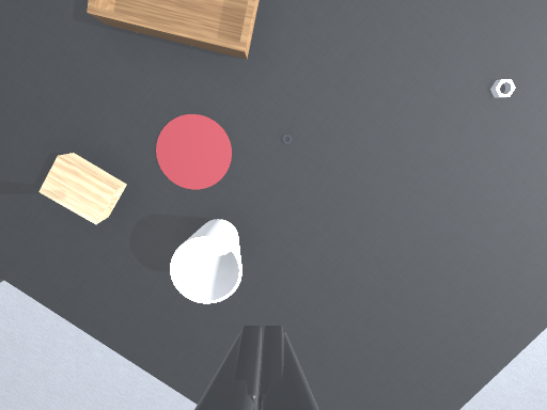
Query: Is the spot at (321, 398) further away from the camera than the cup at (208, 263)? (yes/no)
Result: Yes.
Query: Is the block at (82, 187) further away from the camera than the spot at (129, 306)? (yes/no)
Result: No.
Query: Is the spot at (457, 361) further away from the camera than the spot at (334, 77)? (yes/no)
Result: Yes.
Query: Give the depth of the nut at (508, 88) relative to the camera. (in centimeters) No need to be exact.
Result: 42
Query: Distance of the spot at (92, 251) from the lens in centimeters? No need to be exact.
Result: 45
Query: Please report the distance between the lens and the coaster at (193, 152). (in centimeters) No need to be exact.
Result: 42
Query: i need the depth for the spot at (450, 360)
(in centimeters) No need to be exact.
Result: 50
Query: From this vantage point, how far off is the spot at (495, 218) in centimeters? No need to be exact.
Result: 45
